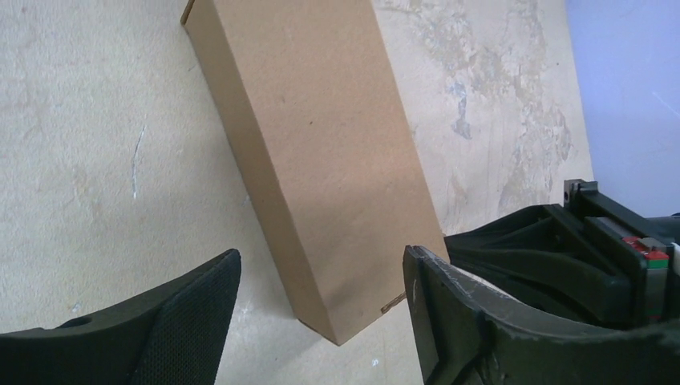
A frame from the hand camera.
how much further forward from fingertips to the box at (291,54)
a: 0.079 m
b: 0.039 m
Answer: a: 0.079 m
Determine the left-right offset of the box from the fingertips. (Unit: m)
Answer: Left 0.018 m
